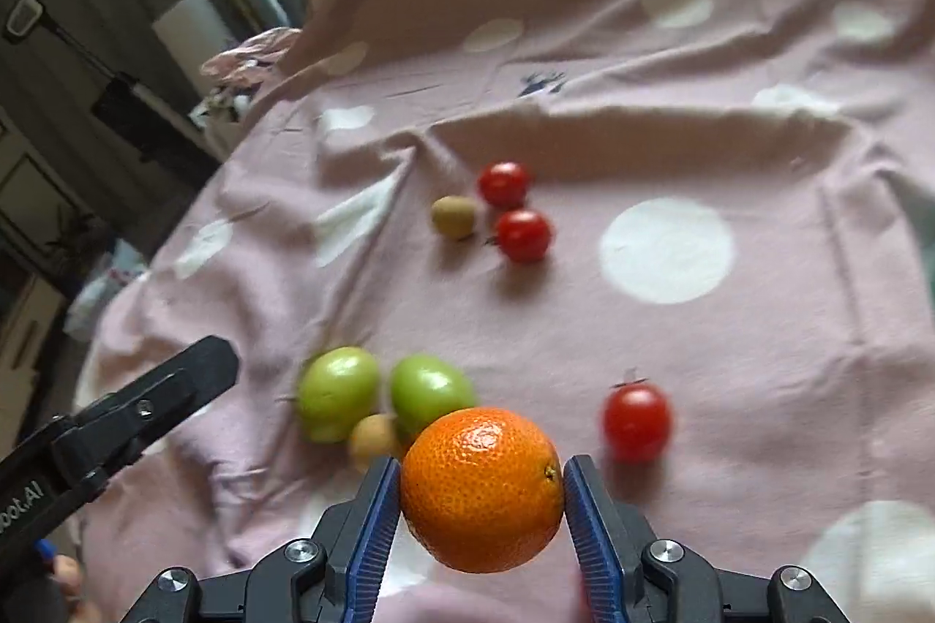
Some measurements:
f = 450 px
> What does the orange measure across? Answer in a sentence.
That'd be about 1.6 in.
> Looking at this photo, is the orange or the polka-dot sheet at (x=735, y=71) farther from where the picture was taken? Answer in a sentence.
The polka-dot sheet is the farther one.
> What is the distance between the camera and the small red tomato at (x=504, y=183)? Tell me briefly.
Approximately 9.5 in.
